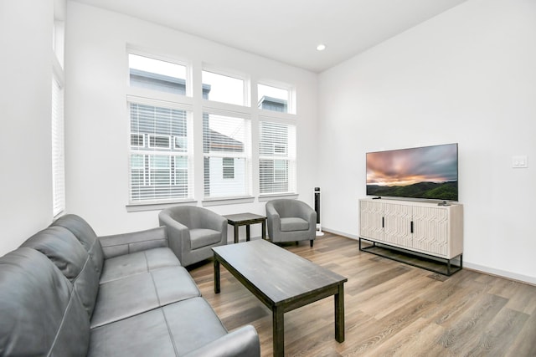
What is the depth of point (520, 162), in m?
2.693
